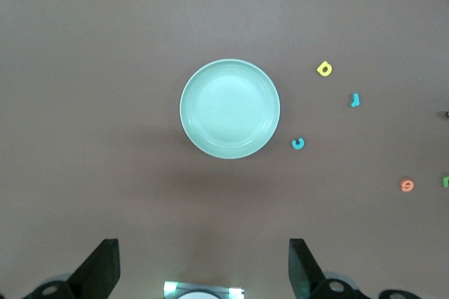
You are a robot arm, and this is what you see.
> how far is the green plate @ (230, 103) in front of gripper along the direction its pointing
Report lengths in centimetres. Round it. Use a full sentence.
For the fingertips to be even with the green plate @ (230, 103), the arm must advance 43 centimetres.
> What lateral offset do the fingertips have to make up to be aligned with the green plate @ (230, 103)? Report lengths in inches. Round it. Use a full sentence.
Centering the tool tip on the green plate @ (230, 103) calls for a sideways translation of 1 inch right.
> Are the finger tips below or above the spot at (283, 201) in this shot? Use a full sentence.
In the shot, the finger tips are below the spot at (283, 201).
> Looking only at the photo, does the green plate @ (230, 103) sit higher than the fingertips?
Yes.
